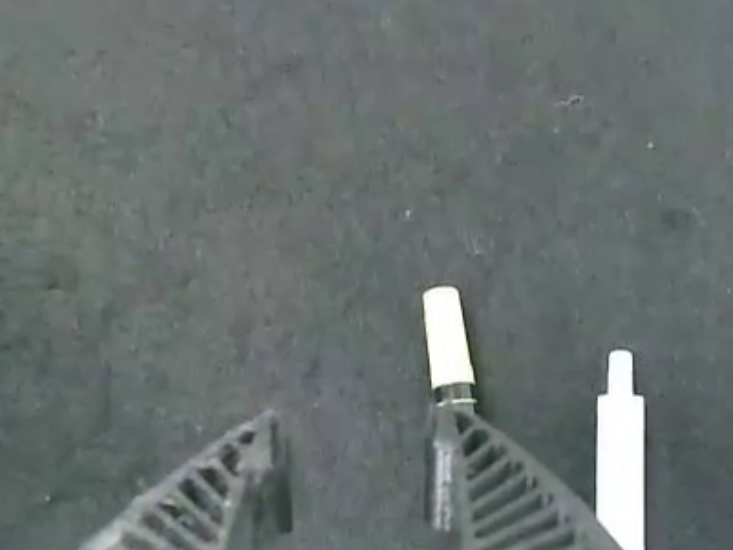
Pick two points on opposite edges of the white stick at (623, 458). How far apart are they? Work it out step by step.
Physical size ≈ 1.0 cm
Edge pixels: (596, 458), (642, 458)
Size in the image = 642 − 596 = 46 px
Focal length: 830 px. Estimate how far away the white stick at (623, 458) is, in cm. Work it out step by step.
Depth = focal length × physical size ÷ size in the image = 830 × 1.0 ÷ 46 = 18.0 cm
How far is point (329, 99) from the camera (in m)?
0.234
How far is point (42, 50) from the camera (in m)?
0.240
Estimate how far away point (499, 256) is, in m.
0.219
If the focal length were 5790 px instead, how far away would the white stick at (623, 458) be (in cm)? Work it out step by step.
Depth = focal length × physical size ÷ size in the image = 5790 × 1.0 ÷ 46 = 125.9 cm
